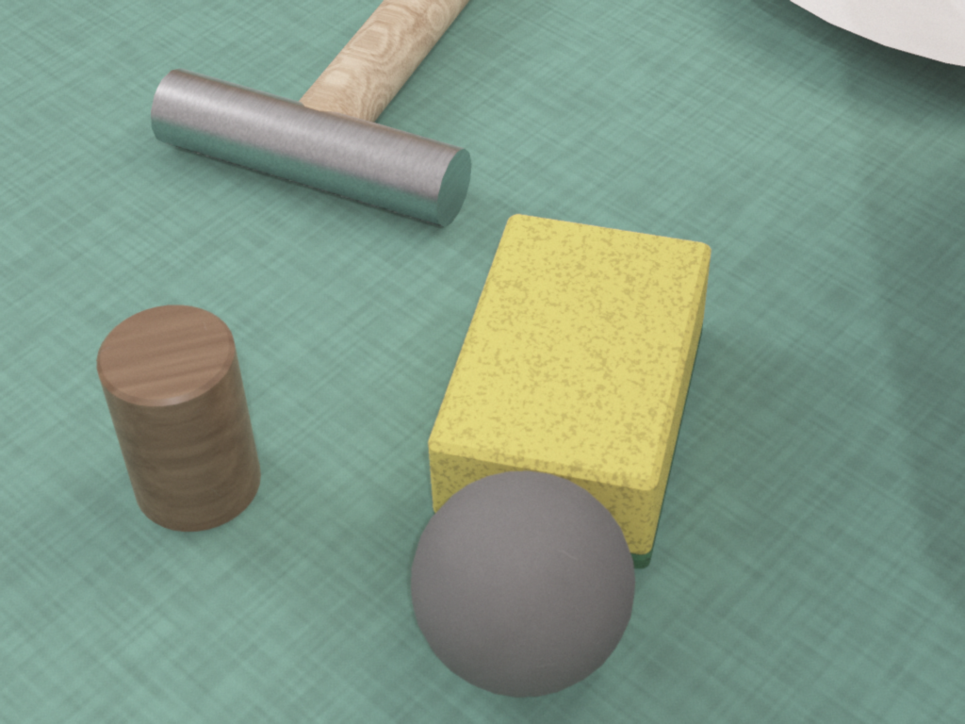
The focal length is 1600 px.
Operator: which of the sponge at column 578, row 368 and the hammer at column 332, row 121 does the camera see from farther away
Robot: the hammer
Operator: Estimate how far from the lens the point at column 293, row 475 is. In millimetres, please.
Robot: 468 mm
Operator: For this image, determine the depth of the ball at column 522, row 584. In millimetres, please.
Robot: 378 mm
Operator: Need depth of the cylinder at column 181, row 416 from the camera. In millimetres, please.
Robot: 417 mm
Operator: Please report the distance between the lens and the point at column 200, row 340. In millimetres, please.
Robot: 426 mm
